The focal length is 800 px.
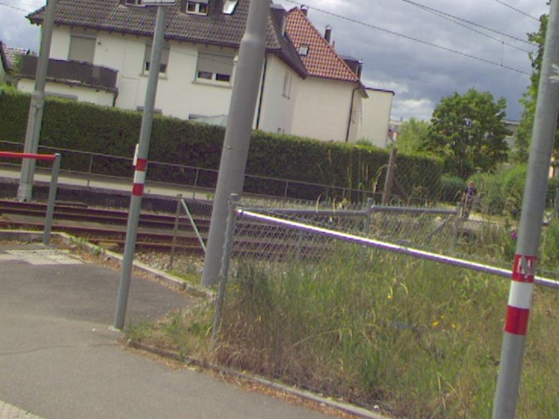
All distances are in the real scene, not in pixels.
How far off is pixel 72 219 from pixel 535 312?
11.4 metres

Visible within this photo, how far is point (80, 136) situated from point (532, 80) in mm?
23904

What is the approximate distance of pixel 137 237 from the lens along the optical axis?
607 inches

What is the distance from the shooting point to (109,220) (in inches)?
669

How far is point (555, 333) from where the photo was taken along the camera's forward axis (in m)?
6.88

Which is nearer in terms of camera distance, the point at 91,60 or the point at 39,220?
the point at 39,220

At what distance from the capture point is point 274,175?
27.6 m

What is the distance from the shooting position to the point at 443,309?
21.2 ft

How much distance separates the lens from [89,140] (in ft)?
77.8

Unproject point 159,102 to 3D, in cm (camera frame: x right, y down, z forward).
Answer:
(-560, -485, 3753)

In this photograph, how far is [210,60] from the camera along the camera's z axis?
3716cm

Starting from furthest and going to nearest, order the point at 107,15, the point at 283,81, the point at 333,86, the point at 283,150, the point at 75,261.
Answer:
1. the point at 333,86
2. the point at 283,81
3. the point at 107,15
4. the point at 283,150
5. the point at 75,261

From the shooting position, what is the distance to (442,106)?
65081mm

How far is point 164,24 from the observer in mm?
37375

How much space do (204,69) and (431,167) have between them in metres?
12.0

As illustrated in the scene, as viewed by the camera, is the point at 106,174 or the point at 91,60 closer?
the point at 106,174

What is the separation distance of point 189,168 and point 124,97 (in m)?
17.1

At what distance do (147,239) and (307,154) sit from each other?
43.6 feet

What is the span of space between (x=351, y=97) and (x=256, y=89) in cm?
4228

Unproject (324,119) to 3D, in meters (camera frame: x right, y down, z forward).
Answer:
(2.92, -5.66, 51.66)

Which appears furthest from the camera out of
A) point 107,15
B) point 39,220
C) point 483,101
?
point 483,101

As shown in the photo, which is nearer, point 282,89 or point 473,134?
point 282,89

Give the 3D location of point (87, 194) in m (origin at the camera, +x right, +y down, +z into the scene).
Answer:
(-4.76, -0.39, 20.19)
